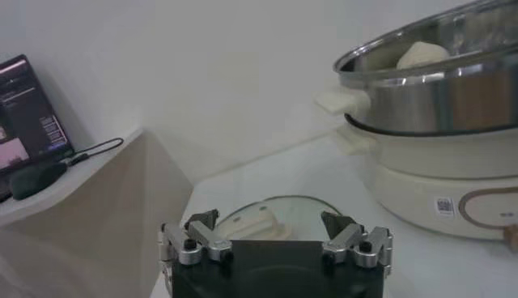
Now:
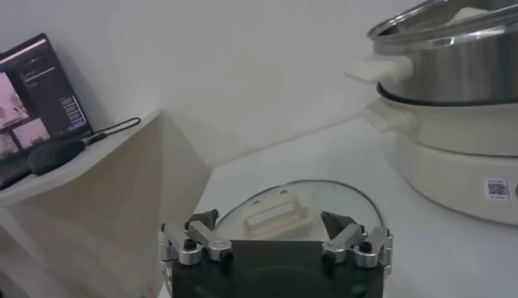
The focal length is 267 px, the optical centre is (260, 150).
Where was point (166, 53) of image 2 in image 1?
[148, 74]
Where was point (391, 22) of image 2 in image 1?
[355, 53]
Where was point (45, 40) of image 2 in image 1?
[25, 61]
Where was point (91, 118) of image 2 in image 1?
[72, 137]
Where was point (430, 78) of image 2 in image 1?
[385, 111]
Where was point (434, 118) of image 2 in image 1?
[390, 145]
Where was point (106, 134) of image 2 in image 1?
[88, 155]
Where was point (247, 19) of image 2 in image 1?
[226, 43]
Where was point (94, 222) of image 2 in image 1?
[74, 240]
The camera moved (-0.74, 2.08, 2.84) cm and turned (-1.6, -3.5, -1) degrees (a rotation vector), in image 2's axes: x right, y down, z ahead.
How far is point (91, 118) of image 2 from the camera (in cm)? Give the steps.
Same point in image 1: (72, 137)
Lens distortion: small
Without the rotation = (72, 137) rotated by (1.6, 3.5, 1) degrees = (95, 127)
Disparity in y = 127 - 118 = 9 px, too small to triangulate
Depth by eye ≈ 70.2 cm
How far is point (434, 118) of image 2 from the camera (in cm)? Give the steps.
Same point in image 1: (390, 145)
Lens distortion: small
Without the rotation = (390, 145) rotated by (1.6, 3.5, 1) degrees = (411, 140)
Disparity in x = 411 - 434 = -23 px
Pixels from centre = 411 - 260 = 151 px
Depth = (focal length · move right - pixels from centre · move ahead) / disparity = (267 · (-0.74) - 151 · 2.84) / (-23) = (-197.58 - 428.84) / (-23) = -626.42 / (-23) = 27.2 cm
